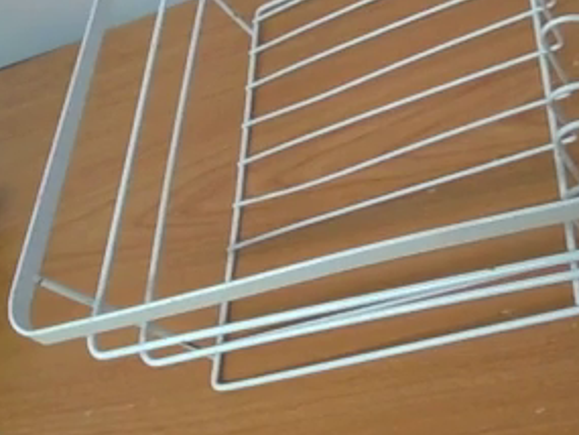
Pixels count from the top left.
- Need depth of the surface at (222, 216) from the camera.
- 18.8 inches.
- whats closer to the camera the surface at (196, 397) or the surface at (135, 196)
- The surface at (196, 397).
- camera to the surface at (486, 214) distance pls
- 15.0 inches.
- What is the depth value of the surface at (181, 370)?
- 17.1 inches.
